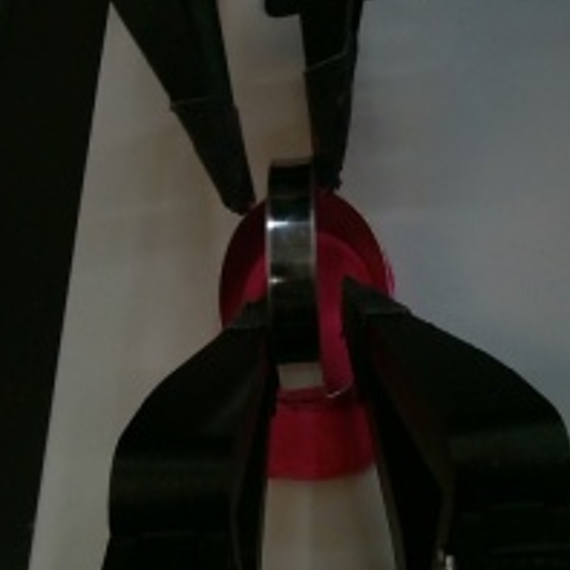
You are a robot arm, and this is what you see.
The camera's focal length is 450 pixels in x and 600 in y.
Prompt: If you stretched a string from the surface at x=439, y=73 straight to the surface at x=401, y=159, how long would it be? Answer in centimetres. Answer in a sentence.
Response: The distance from the surface at x=439, y=73 to the surface at x=401, y=159 is 4.2 centimetres.

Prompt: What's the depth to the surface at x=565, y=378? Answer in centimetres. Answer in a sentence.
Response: Looking through the camera, the surface at x=565, y=378 is about 17.4 centimetres away.

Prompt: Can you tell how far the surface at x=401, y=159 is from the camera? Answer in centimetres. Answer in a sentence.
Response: The range from the camera to the surface at x=401, y=159 is 21.9 centimetres.

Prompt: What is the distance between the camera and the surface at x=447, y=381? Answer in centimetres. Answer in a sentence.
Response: In this image, the depth of the surface at x=447, y=381 is roughly 8.5 centimetres.

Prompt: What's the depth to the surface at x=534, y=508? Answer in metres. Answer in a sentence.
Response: From the viewpoint of this photo, the surface at x=534, y=508 is 0.072 metres away.

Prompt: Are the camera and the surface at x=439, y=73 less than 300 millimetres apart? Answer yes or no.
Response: Yes.

